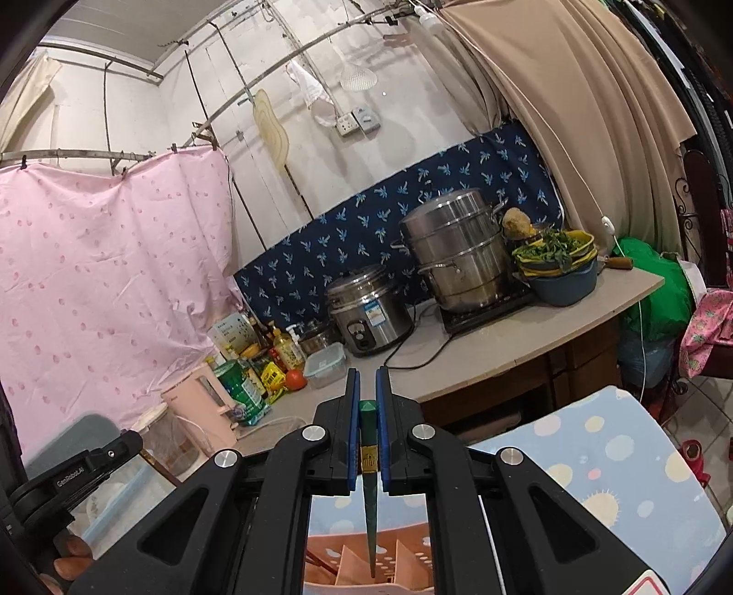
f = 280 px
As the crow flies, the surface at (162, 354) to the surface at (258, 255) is 27.8 inches.
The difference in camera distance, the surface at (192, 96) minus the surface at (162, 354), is 12.6 inches.
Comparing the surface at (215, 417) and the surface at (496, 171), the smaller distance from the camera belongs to the surface at (215, 417).
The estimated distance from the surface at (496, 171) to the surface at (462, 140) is 9.6 inches.
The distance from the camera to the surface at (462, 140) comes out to 40.5 inches.
